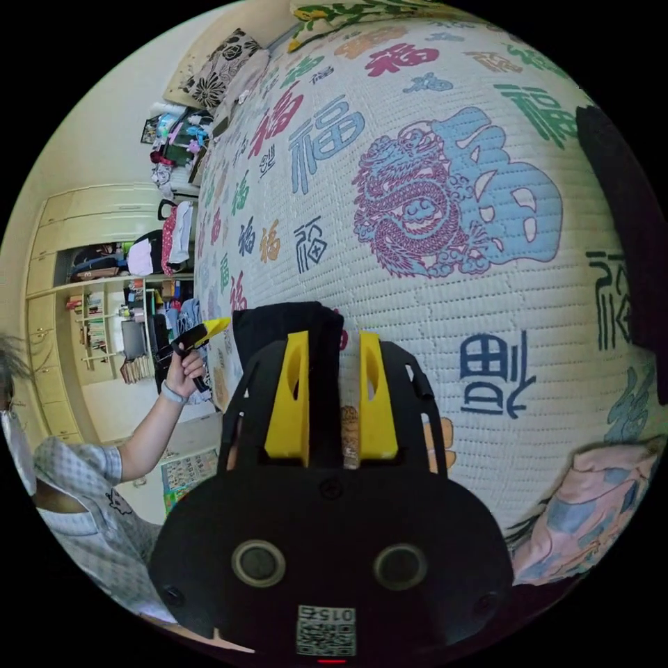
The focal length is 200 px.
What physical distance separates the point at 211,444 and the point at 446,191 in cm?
287.3

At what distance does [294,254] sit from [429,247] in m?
0.18

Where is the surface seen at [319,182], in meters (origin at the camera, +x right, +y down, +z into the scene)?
(-0.018, -0.198, 0.203)

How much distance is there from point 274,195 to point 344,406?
343mm

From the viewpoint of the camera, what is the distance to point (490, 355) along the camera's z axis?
12.1 centimetres

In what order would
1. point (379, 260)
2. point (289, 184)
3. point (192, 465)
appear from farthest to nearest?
point (192, 465)
point (289, 184)
point (379, 260)

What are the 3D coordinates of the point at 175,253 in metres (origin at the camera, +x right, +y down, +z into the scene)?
(-1.208, -0.648, 1.120)

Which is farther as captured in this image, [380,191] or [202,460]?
[202,460]

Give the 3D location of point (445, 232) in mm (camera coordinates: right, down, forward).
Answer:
(90, -85, 129)

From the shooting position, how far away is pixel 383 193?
153 millimetres

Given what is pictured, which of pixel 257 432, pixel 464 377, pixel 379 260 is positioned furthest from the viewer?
pixel 379 260

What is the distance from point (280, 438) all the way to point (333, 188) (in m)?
0.25

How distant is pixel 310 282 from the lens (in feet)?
0.78

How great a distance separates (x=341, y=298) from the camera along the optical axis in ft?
0.68

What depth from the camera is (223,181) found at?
48.7 cm

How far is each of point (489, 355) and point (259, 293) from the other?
0.34m

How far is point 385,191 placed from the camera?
15.1 cm

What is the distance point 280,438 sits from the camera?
0.205 ft

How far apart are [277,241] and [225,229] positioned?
1.057 ft

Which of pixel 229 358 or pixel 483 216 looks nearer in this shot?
pixel 483 216

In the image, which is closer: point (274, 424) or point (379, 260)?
point (274, 424)

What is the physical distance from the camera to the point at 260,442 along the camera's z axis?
6.1 centimetres

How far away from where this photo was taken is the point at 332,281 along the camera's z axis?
8.40 inches
